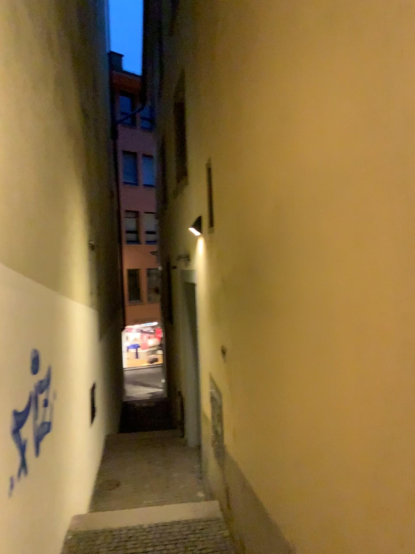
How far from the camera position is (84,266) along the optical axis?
491 centimetres

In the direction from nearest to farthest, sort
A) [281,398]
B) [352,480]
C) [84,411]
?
1. [352,480]
2. [281,398]
3. [84,411]

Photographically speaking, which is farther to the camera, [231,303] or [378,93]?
[231,303]

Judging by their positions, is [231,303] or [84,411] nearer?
[231,303]

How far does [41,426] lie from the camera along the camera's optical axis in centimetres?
277

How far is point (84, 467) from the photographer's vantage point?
435 cm

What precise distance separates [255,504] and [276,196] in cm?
194

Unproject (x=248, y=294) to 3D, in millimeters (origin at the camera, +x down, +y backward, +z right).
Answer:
(145, -2830, 261)

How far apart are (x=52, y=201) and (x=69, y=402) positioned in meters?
1.64

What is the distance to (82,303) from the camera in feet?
15.1

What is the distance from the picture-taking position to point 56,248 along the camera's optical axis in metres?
3.35

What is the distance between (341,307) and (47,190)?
249 cm

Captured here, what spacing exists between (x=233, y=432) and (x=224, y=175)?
5.90 feet

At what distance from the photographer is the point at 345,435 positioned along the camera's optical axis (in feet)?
4.72

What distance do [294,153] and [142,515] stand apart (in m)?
3.60

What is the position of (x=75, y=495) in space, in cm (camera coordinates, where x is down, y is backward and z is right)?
(199, -404, -116)

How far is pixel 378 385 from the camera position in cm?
119

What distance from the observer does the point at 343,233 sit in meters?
1.39

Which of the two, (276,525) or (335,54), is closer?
(335,54)

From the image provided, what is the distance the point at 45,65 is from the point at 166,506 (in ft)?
12.5

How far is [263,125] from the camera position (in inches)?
85.6

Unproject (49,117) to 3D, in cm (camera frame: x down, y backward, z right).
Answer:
(-108, -321, -111)

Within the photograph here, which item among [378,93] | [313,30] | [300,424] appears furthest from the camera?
[300,424]
